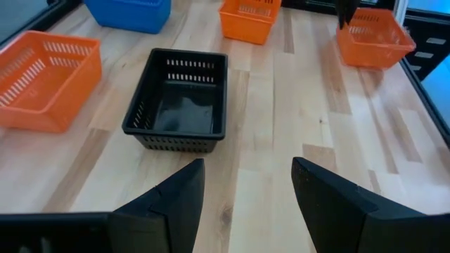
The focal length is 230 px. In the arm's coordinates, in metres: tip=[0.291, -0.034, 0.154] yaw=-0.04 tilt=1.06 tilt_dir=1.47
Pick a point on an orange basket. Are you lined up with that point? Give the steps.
Orange basket: at (50, 63)
Where the gripper would land if lowered vertically: (219, 249)
Error right in the picture ~ -0.283 m
Error up in the picture ~ 0.262 m
Picture right, in the arm's axes = (cos(yaw), sin(yaw)) = (cos(-0.04), sin(-0.04)) = (0.999, -0.040)
Picture up, in the arm's axes = (-sin(yaw), cos(yaw)) = (0.040, 0.999)
Move = error right * picture right + error up * picture up = -0.283 * (0.999, -0.040) + 0.262 * (0.040, 0.999) = (-0.272, 0.273) m
Target = tip + move = (0.291, -0.034) + (-0.272, 0.273) = (0.019, 0.239) m
Distance to move = sqrt((-0.272)**2 + 0.273**2) = 0.385 m
Lined up (within 0.02 m)? 0.385 >= 0.02, so no
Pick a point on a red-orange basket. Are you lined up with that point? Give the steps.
Red-orange basket: at (236, 17)
Where the gripper would land if lowered vertically: (219, 249)
Error right in the picture ~ 0.018 m
Error up in the picture ~ 0.387 m
Picture right, in the arm's axes = (cos(yaw), sin(yaw)) = (cos(-0.04), sin(-0.04)) = (0.999, -0.040)
Picture up, in the arm's axes = (-sin(yaw), cos(yaw)) = (0.040, 0.999)
Move = error right * picture right + error up * picture up = 0.018 * (0.999, -0.040) + 0.387 * (0.040, 0.999) = (0.033, 0.386) m
Target = tip + move = (0.291, -0.034) + (0.033, 0.386) = (0.324, 0.352) m
Distance to move = sqrt(0.033**2 + 0.386**2) = 0.387 m
Lined up (within 0.02 m)? 0.387 >= 0.02, so no
